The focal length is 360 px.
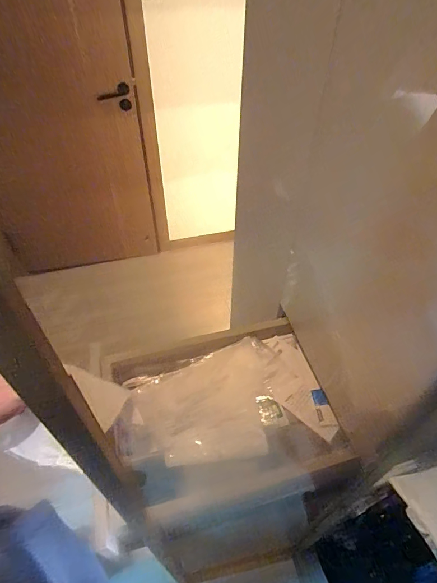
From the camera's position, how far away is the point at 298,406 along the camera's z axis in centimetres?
67.9

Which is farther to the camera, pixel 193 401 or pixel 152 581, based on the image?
pixel 152 581

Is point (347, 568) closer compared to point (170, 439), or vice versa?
point (170, 439)

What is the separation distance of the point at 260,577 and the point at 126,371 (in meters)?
0.877

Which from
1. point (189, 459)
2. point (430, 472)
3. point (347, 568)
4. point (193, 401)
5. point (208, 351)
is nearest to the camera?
point (430, 472)

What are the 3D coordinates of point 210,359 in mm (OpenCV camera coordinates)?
(-17, 143, 751)

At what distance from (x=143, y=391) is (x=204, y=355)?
145 millimetres

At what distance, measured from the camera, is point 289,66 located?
2.681ft

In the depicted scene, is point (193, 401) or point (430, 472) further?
point (193, 401)

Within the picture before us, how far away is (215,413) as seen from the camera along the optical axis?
654mm

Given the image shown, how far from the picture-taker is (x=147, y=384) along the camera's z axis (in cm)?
76.1

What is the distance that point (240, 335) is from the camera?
2.521ft

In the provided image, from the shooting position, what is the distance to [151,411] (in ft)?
2.248

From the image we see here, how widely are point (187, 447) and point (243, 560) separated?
72.9cm

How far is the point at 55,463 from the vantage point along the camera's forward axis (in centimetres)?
51.8

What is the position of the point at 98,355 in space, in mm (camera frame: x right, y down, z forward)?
(-247, 131, 737)

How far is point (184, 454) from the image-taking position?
0.603 m

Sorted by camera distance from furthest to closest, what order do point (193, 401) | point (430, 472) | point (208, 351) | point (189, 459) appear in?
point (208, 351) → point (193, 401) → point (189, 459) → point (430, 472)

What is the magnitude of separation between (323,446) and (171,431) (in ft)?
0.890

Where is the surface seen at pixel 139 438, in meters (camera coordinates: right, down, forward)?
(-0.146, 0.273, 0.661)

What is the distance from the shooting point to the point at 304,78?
2.781 ft

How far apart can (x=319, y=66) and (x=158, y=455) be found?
0.906 metres

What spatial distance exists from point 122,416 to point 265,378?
297 mm
